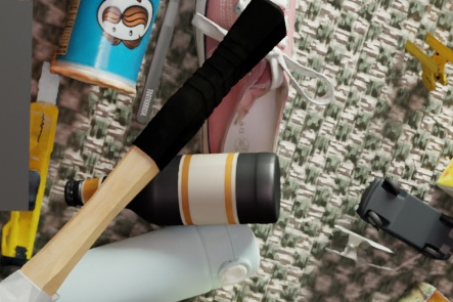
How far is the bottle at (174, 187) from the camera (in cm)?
79.1
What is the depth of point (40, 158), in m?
0.798
